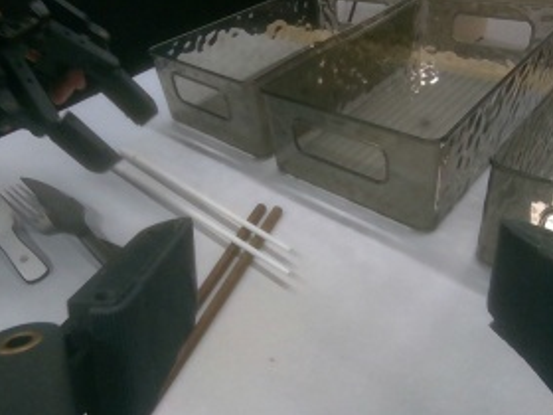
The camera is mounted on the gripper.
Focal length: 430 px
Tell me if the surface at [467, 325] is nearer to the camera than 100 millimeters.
no
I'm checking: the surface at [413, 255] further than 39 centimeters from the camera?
no
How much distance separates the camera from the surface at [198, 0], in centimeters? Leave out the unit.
106.8
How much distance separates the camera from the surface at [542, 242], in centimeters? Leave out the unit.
7.9
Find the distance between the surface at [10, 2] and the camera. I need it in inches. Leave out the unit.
10.0
